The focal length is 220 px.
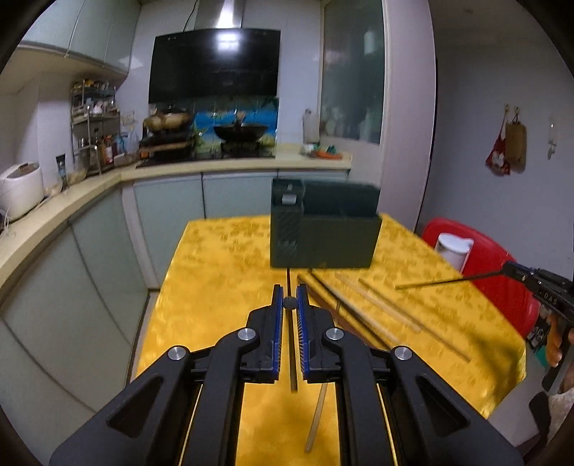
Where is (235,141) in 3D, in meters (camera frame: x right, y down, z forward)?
(-0.280, -0.536, 1.117)

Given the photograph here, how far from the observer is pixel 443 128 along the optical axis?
64.74 inches

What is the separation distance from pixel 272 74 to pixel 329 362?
153.4 centimetres

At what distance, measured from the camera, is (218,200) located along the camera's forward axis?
1029 millimetres

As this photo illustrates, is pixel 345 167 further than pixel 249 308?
Yes

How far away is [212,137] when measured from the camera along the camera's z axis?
53.47 inches

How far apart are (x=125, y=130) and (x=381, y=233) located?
1.68 meters

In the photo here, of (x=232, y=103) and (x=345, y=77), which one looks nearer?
(x=345, y=77)

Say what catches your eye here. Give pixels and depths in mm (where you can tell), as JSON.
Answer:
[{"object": "yellow desk", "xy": [222, 272], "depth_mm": 413}, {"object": "dark chopstick", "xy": [290, 302]}, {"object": "dark green box", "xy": [323, 229], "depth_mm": 390}]

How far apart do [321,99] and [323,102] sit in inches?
1.77

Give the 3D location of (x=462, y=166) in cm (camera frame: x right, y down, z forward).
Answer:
(169.8, -69.0, 154.2)

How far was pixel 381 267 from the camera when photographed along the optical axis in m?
0.45

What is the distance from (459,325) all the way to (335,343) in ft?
1.26

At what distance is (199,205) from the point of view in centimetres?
101.2

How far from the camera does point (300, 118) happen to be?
1438mm

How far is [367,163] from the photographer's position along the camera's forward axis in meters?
0.95

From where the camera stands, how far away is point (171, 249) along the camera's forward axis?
1.08m

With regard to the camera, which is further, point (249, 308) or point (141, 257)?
point (141, 257)
